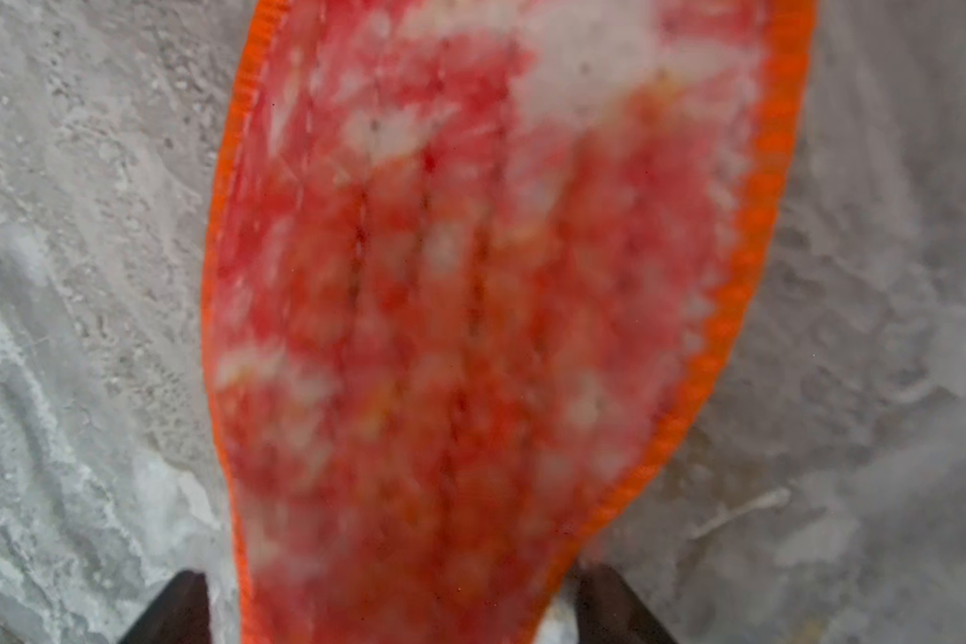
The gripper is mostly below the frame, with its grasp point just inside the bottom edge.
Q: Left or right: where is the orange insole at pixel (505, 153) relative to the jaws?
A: Right
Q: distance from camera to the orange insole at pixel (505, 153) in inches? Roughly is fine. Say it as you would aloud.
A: Three inches
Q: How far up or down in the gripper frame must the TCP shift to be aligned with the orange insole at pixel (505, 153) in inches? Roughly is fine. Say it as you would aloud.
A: Three inches up
